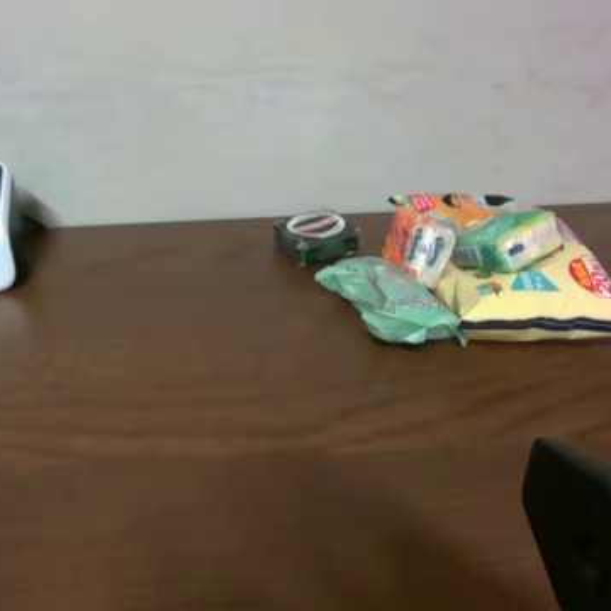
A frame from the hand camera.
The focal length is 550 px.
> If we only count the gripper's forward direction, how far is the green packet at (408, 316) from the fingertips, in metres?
0.280 metres
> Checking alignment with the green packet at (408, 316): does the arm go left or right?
right
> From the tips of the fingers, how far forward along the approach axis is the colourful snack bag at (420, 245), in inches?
13.5 inches
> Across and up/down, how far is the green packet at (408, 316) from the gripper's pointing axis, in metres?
0.126 metres to the right and 0.099 metres down
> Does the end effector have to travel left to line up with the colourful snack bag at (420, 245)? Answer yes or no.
no
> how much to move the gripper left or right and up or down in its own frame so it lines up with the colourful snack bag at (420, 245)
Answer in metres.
0.149 metres to the right and 0.067 metres down
